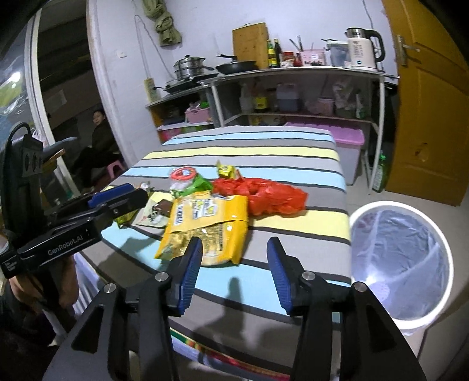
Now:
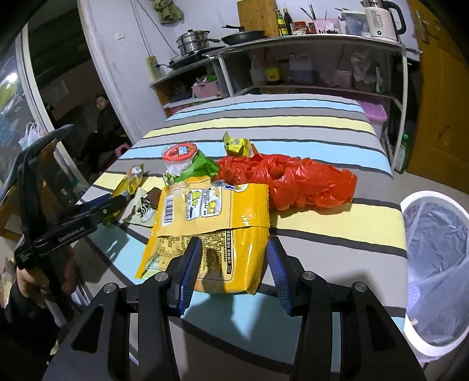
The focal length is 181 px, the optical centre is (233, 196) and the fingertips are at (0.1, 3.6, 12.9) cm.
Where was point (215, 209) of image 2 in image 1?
[212, 211]
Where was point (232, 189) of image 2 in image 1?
[224, 199]
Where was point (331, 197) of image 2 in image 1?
[289, 206]
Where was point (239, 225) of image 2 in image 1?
[228, 219]
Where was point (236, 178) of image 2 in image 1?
[227, 193]
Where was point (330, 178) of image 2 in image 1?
[288, 193]
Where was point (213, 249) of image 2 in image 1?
[211, 237]
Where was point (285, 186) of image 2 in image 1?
[258, 199]
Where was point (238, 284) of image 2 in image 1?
[226, 256]
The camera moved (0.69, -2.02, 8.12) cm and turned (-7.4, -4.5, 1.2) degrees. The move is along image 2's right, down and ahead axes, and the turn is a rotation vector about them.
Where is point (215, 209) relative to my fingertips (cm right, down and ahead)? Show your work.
Match in image 1: (212, 211)
Lens distortion: small
Corrected for the turn = (212, 211) rotated by (7.4, 4.5, -1.2) degrees = (226, 188)
Disparity in y = 188 - 209 = -21 px
Pixels from centre = 188 - 196 = -8 px
Depth = (focal length * move down - pixels from centre * move ahead) / disparity = (181 * (-2.02) - (-8) * 8.12) / (-21) = (-365.62 - (-64.96)) / (-21) = -300.66 / (-21) = 14.3 cm
Right of the camera = (x - centre x) * depth / focal length = (215 - 233) * 14.3 / 181 = -1.4 cm
Down from the camera = (y - centre y) * depth / focal length = (209 - 196) * 14.3 / 181 = 1.0 cm
Offset = (right, down, depth) - fingertips = (-1.4, 1.0, 14.3) - (0.1, 3.6, 12.9) = (-1.5, -2.6, 1.4) cm
Between the fingers? no
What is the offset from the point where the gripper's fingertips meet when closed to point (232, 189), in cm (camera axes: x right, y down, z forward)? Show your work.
Match in image 1: (224, 199)
Lens distortion: too large to triangulate
Depth by eye: about 14.4 cm
Right of the camera = (x - centre x) * depth / focal length = (232 - 233) * 14.4 / 181 = -0.1 cm
Down from the camera = (y - centre y) * depth / focal length = (189 - 196) * 14.4 / 181 = -0.6 cm
Offset = (right, down, depth) - fingertips = (-0.1, -0.6, 14.4) - (0.1, 3.6, 12.9) = (-0.2, -4.2, 1.5) cm
Between the fingers? no
